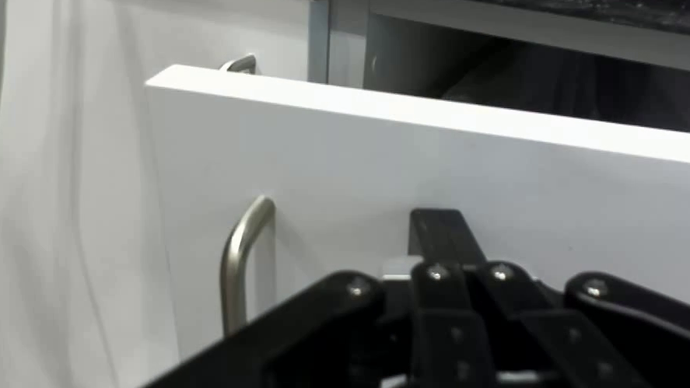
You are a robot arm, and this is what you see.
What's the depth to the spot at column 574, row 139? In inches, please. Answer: approximately 6.1 inches
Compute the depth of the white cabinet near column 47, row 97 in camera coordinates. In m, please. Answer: approximately 0.424 metres
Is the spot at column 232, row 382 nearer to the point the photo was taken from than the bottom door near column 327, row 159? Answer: yep
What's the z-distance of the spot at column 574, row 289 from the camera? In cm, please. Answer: approximately 12.2 centimetres
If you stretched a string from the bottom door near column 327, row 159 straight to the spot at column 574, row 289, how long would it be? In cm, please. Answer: approximately 7.9 centimetres
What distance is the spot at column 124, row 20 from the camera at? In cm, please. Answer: approximately 35.0 centimetres
